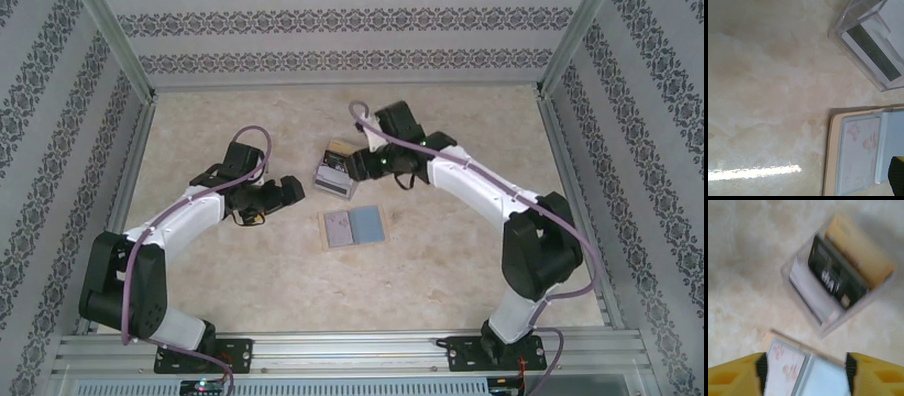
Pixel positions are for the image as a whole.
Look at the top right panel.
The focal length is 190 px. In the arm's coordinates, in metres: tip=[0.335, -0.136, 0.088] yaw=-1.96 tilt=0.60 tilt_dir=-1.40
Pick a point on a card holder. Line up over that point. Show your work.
Card holder: at (870, 157)
Where the gripper would land: (752, 125)
Gap right in the image ≈ 0.141 m
Gap up in the image ≈ -0.058 m
Image right, in the arm's axes = (cos(yaw), sin(yaw)) = (cos(-1.96), sin(-1.96)) = (-0.379, -0.925)
Image up, in the arm's axes = (-sin(yaw), cos(yaw)) = (0.925, -0.379)
Move = gap right · image right + gap up · image up = 0.141 · (-0.379, -0.925) + (-0.058) · (0.925, -0.379) = (-0.107, -0.108) m
Goal = tip + move = (0.335, -0.136) + (-0.107, -0.108) = (0.228, -0.244) m
Length of the move = √((-0.107)² + (-0.108)²) = 0.152 m
Lined up before moving (within 0.02 m)? 0.152 ≥ 0.02, so no
